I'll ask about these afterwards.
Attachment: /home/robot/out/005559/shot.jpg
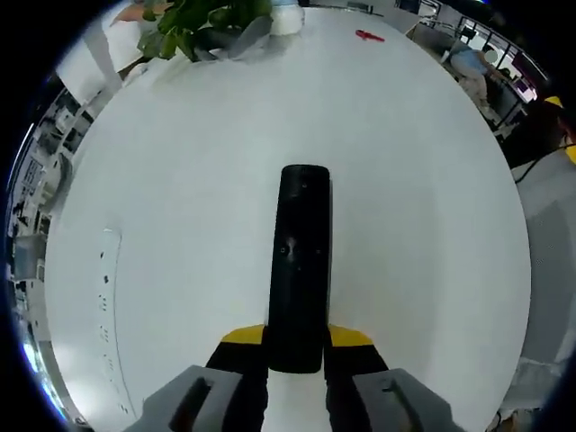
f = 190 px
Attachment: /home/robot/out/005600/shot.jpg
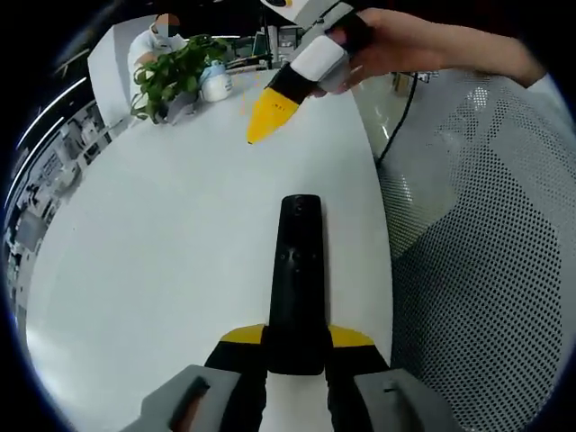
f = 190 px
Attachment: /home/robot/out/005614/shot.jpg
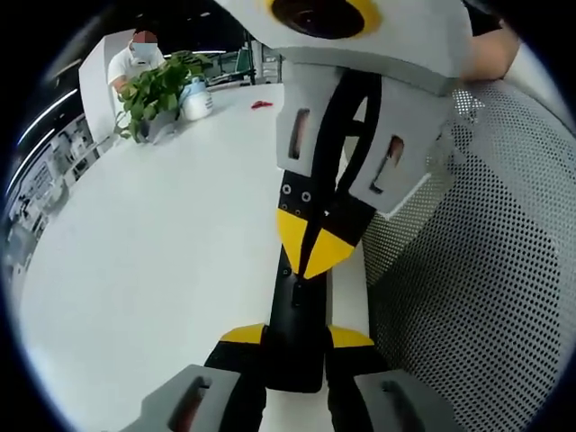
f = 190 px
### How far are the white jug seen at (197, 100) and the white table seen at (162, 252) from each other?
53.0 centimetres

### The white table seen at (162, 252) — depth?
18.2 centimetres

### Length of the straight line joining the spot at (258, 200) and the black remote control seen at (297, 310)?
15.6 centimetres

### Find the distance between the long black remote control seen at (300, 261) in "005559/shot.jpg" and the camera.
11.2 centimetres

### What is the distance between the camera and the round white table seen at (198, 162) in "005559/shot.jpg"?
17.2 centimetres

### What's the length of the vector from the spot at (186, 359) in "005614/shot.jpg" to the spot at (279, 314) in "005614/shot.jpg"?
10.1 centimetres

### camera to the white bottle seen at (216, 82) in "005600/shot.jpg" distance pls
43.0 centimetres

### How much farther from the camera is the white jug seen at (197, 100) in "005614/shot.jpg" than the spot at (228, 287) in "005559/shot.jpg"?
31.1 centimetres

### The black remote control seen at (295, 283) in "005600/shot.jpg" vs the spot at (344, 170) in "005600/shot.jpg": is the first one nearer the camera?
yes

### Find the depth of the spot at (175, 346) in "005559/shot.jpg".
12.6 centimetres

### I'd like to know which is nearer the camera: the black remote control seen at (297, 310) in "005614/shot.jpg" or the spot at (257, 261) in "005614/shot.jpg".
the black remote control seen at (297, 310) in "005614/shot.jpg"

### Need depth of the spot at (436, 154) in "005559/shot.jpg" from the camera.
16.8 centimetres

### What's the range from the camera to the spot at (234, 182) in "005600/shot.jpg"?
22.5 centimetres

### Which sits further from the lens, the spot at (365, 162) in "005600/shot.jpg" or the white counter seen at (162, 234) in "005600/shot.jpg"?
the spot at (365, 162) in "005600/shot.jpg"

